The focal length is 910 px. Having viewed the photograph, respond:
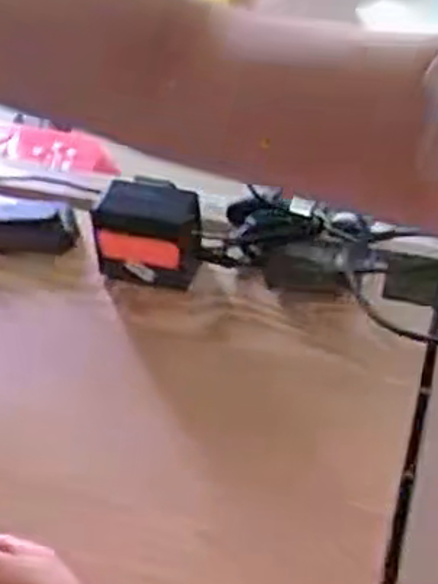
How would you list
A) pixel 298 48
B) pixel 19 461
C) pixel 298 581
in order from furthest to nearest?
pixel 19 461, pixel 298 581, pixel 298 48

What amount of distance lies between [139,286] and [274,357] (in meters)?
0.125

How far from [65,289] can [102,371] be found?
0.092m

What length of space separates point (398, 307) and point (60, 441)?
282mm

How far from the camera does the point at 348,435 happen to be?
63.2cm

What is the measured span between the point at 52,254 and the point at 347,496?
32.5 cm

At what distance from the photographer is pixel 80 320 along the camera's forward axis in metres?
0.723

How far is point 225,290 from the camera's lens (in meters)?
0.723

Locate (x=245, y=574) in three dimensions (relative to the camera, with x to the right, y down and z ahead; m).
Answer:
(0.016, 0.171, 0.546)

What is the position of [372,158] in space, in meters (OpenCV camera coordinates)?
(0.073, -0.063, 0.435)

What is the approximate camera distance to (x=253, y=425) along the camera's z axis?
2.134 ft

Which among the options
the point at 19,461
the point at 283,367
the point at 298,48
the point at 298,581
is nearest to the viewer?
the point at 298,48

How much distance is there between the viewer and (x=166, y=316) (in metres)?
0.717

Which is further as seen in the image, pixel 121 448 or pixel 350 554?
pixel 121 448

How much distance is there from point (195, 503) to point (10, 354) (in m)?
0.202

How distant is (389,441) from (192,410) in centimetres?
14.4

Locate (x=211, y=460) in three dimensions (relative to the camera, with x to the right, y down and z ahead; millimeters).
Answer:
(-6, 116, 627)

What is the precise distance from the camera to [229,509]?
0.590m

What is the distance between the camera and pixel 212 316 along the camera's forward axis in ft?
2.339

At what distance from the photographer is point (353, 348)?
2.251ft

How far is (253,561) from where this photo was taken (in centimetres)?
55.5

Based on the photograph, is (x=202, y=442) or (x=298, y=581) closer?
(x=298, y=581)
